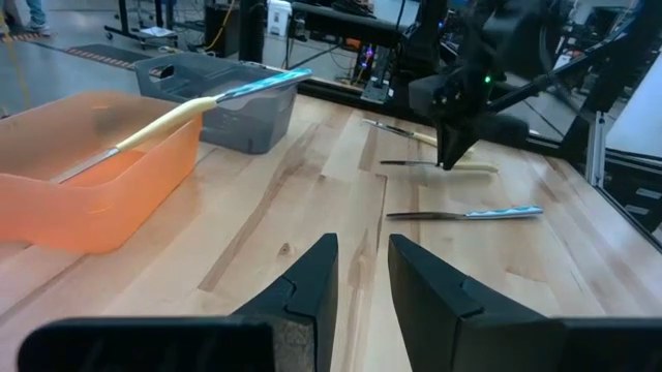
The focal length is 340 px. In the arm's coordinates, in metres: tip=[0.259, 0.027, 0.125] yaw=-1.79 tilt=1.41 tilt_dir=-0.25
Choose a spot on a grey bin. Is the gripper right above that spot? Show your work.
Grey bin: at (244, 125)
Where the gripper would land: below the image
Error right in the image ≈ -0.112 m
Error up in the image ≈ 0.331 m
Image right, in the arm's axes = (cos(yaw), sin(yaw)) = (cos(-1.79), sin(-1.79)) = (-0.217, -0.976)
Image up, in the arm's axes = (-sin(yaw), cos(yaw)) = (0.976, -0.217)
Move = error right · image right + error up · image up = -0.112 · (-0.217, -0.976) + 0.331 · (0.976, -0.217) = (0.347, 0.037) m
New position = tip + move = (0.259, 0.027) + (0.347, 0.037) = (0.606, 0.064) m
Length of the move = √(0.347² + 0.037²) = 0.349 m
Lined up (within 0.02 m)? 0.349 ≥ 0.02, so no
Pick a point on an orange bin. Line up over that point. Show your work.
Orange bin: at (81, 215)
Where the gripper would land: below the image
Error right in the image ≈ -0.174 m
Error up in the image ≈ 0.108 m
Image right, in the arm's axes = (cos(yaw), sin(yaw)) = (cos(-1.79), sin(-1.79)) = (-0.217, -0.976)
Image up, in the arm's axes = (-sin(yaw), cos(yaw)) = (0.976, -0.217)
Move = error right · image right + error up · image up = -0.174 · (-0.217, -0.976) + 0.108 · (0.976, -0.217) = (0.143, 0.146) m
New position = tip + move = (0.259, 0.027) + (0.143, 0.146) = (0.402, 0.173) m
Length of the move = √(0.143² + 0.146²) = 0.204 m
Lined up already (within 0.02 m)? 0.204 ≥ 0.02, so no
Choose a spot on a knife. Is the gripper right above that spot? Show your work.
Knife: at (530, 211)
Where the gripper would land: below the image
Error right in the image ≈ 0.279 m
Error up in the image ≈ 0.289 m
Image right, in the arm's axes = (cos(yaw), sin(yaw)) = (cos(-1.79), sin(-1.79)) = (-0.217, -0.976)
Image up, in the arm's axes = (-sin(yaw), cos(yaw)) = (0.976, -0.217)
Move = error right · image right + error up · image up = 0.279 · (-0.217, -0.976) + 0.289 · (0.976, -0.217) = (0.222, -0.335) m
New position = tip + move = (0.259, 0.027) + (0.222, -0.335) = (0.481, -0.308) m
Length of the move = √(0.222² + (-0.335)²) = 0.402 m
Lined up (within 0.02 m)? 0.402 ≥ 0.02, so no
